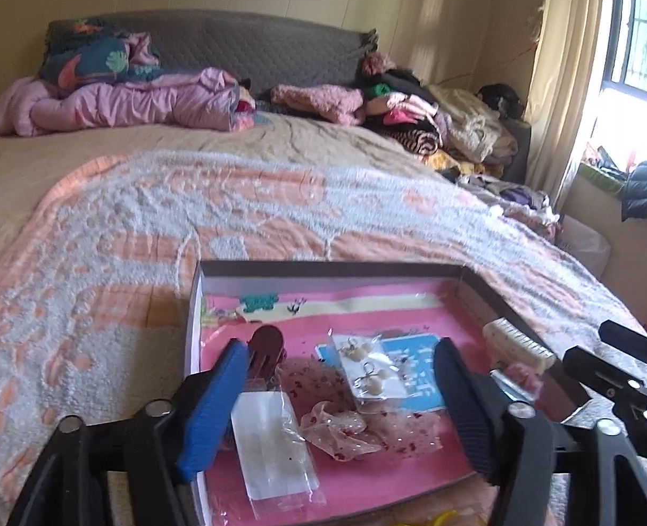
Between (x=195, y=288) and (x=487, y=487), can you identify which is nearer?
(x=487, y=487)

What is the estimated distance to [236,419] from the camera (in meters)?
0.171

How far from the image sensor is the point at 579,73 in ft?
3.713

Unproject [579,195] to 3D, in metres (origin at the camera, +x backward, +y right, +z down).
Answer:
(-1.401, 1.435, -0.383)

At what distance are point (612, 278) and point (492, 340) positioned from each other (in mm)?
1607

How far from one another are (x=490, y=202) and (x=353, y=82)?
3.766 ft

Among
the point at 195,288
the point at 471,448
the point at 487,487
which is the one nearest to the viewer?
the point at 471,448

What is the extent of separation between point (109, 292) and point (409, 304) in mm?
308

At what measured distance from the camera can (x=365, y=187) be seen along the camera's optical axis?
0.678 metres

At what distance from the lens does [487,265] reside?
464 millimetres

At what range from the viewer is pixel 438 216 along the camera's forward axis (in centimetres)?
64.2

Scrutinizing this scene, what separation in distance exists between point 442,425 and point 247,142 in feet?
3.051

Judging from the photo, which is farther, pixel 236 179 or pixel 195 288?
pixel 236 179

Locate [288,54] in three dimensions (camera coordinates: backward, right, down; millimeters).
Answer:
(-1678, -222, -1249)

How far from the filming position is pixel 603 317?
14.88 inches

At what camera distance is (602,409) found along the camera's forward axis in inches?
8.75

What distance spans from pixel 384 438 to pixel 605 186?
188.9 centimetres

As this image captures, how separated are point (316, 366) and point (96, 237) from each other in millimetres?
326

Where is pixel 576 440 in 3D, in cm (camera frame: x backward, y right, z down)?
(-5.9, 6.8, 4.9)

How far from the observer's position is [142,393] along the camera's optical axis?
19.0cm

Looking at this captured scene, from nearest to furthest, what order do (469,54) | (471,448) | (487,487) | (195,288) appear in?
(471,448)
(487,487)
(195,288)
(469,54)

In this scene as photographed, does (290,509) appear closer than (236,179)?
Yes

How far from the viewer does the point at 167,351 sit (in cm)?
22.8
